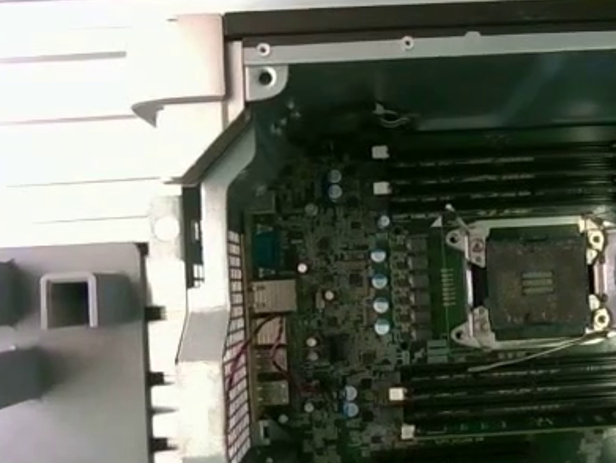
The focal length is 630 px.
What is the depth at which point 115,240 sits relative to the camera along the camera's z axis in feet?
1.301

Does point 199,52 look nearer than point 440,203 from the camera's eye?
Yes

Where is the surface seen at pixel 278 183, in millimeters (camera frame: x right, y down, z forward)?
(-16, -28, 371)

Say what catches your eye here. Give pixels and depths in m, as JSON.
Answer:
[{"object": "motherboard socket", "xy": [538, 273], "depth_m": 0.349}]

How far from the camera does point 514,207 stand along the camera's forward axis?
35.4 cm

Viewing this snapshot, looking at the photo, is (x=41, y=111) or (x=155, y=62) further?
(x=41, y=111)

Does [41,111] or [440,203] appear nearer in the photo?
[440,203]

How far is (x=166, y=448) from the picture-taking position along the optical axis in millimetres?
386

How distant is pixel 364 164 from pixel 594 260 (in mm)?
144

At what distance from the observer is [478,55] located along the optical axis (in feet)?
0.717

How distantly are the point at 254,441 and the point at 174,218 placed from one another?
14.8cm

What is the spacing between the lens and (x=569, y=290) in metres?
0.346

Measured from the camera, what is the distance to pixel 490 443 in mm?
344

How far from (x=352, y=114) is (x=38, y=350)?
23.5cm

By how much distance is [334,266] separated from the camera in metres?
0.362

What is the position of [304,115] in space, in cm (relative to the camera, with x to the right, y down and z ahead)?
(-0.1, -5.8, 32.1)

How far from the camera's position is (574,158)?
35.2cm

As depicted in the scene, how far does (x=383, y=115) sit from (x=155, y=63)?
140 millimetres
